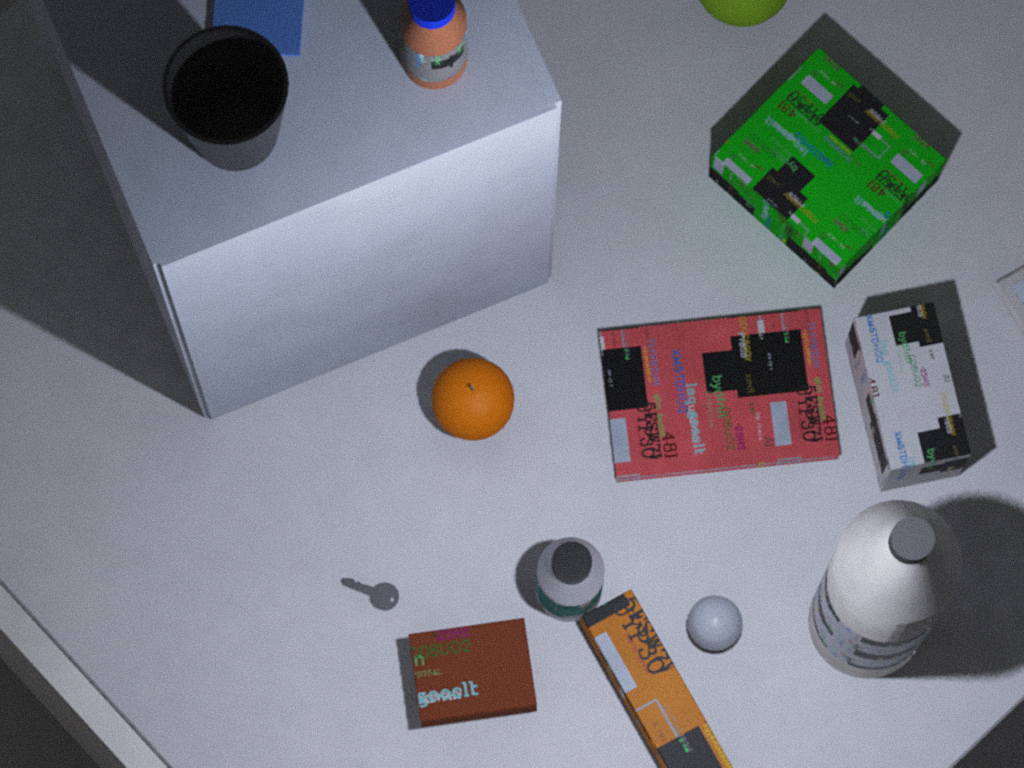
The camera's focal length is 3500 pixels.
Report the depth value at the cup at pixel <227, 95>. Measure in feet. Just the number.
7.6
Need depth of pixel <629, 78> from the camera. Measure in feet. Just the number.
9.1
The box at pixel <826, 167>: less than 6 ft from camera? Write 1 for yes and 0 for no.
0
Estimate depth: the bottle at pixel <884, 588>. Measure in feet. Just the number.
7.9
quick q: pixel <730, 361> farther from cam than pixel <973, 760>? Write 1 for yes and 0 for no.
0
What depth would a depth sensor at the camera report for the key at pixel <376, 593>, in feet? Just the number.
8.8
At what distance from the camera does pixel <897, 195> appear, in feet? Just the number.
8.9
